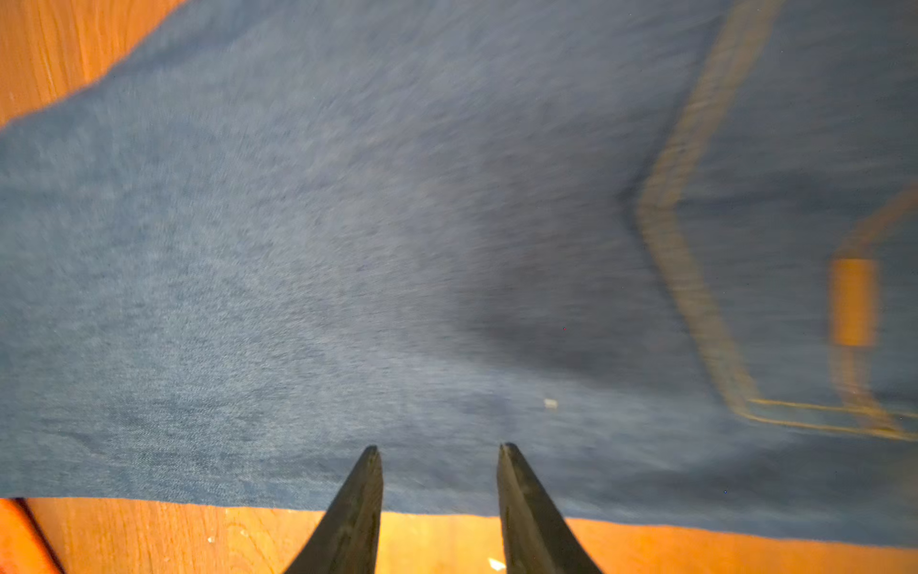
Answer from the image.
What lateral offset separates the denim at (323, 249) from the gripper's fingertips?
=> Left by 0.054 m.
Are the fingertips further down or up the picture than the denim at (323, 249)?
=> Down.
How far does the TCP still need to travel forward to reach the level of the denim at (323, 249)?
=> About 0.080 m.
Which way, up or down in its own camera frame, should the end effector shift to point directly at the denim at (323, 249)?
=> Up.
